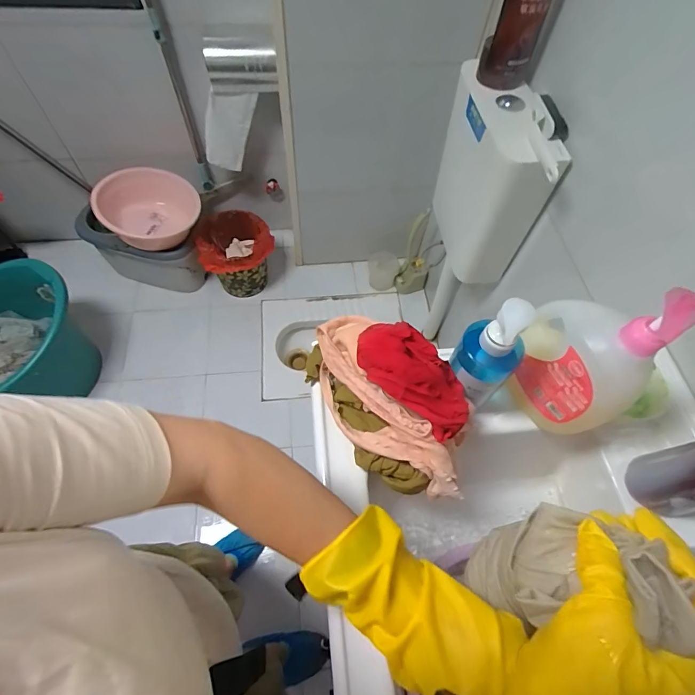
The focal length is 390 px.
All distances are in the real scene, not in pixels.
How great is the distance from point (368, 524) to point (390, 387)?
0.14 m

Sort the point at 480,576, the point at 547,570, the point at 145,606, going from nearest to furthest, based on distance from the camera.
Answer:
the point at 145,606
the point at 547,570
the point at 480,576

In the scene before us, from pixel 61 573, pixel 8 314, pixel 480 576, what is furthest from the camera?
pixel 8 314

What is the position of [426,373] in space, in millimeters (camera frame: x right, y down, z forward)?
(84, 28, 419)

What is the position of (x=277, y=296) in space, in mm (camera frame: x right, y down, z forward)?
(-307, -225, 1737)

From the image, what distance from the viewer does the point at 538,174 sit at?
715mm

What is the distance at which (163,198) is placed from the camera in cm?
160.5

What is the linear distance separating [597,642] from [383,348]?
0.28m

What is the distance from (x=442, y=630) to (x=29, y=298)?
1677 millimetres

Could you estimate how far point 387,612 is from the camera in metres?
0.31

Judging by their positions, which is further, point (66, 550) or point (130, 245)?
point (130, 245)

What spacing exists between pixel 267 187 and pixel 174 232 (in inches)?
19.53

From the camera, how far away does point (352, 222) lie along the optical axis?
178.5 centimetres

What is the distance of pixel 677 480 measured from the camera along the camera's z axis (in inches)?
17.18

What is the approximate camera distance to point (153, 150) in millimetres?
1556

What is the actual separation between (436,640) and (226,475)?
211mm

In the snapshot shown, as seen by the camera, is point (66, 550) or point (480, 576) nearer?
point (66, 550)

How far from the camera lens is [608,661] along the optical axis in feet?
0.72

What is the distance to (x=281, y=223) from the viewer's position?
193.4cm

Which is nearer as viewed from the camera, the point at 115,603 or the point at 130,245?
the point at 115,603

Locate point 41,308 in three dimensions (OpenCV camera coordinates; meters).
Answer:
(-1.128, -0.143, 1.452)

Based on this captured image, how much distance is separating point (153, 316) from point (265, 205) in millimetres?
712

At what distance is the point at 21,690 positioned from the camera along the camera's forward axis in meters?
0.18
